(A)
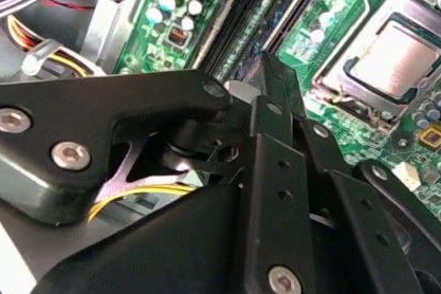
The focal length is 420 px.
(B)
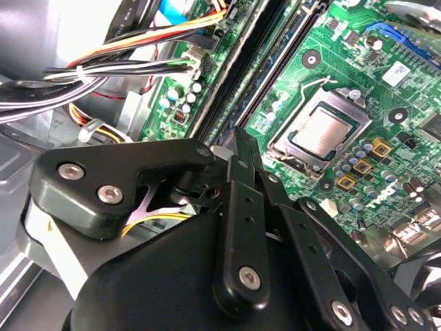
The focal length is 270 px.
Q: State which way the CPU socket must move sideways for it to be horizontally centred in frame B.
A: left
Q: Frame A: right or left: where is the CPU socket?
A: right
